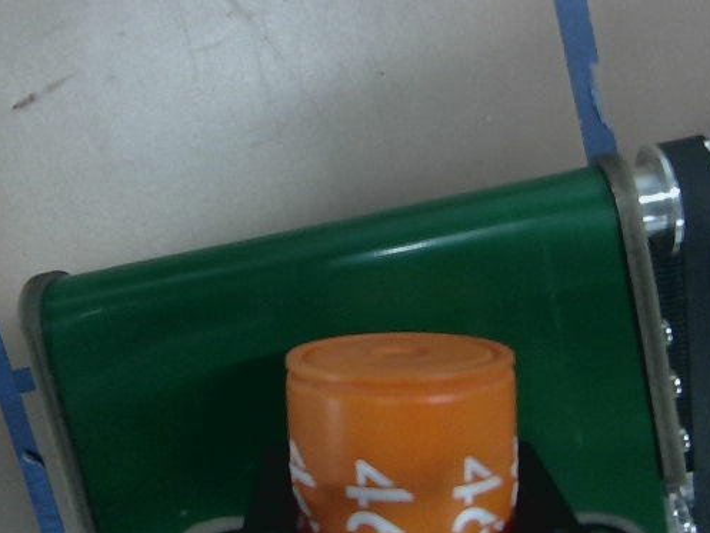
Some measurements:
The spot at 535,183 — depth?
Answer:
Estimated at 164 mm.
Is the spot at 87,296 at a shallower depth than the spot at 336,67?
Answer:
yes
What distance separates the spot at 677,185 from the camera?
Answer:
About 163 mm.
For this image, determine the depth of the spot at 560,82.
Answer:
About 222 mm from the camera.
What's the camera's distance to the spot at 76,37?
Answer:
The camera is 239 mm from the spot at 76,37.
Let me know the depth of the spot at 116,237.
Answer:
252 mm or so.
